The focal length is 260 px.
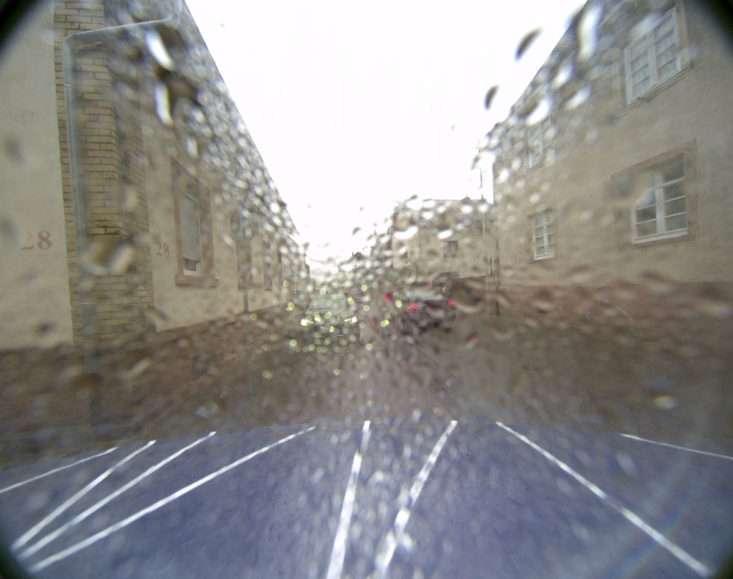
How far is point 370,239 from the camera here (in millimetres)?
29749

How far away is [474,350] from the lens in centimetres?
640

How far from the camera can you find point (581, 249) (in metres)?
6.65

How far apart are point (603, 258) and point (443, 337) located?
14.2ft

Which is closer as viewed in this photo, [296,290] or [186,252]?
[186,252]

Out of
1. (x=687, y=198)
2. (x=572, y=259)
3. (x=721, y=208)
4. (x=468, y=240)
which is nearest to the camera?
(x=721, y=208)

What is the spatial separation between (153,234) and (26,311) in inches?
59.4

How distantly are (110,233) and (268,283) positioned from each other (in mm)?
7356

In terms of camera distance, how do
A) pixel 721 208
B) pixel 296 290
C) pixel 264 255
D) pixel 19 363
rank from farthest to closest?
pixel 296 290 → pixel 264 255 → pixel 721 208 → pixel 19 363

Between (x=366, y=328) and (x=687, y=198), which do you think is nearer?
(x=687, y=198)

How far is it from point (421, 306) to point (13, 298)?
7.31 metres

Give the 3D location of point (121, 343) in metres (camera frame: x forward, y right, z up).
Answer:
(2.97, -2.84, -0.59)

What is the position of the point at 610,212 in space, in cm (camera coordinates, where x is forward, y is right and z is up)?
(589, 555, 183)

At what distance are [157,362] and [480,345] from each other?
665cm

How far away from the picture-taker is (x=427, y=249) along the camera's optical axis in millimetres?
20701

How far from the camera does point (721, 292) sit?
165 inches

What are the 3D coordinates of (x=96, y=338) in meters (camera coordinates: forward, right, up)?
(2.84, -2.99, -0.51)

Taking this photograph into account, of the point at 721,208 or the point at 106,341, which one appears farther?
the point at 721,208

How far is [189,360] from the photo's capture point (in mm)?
4346

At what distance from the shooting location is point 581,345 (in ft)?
19.6

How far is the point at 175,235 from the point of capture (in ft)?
14.1

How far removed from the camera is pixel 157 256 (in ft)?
12.3

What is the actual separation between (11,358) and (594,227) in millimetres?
10232
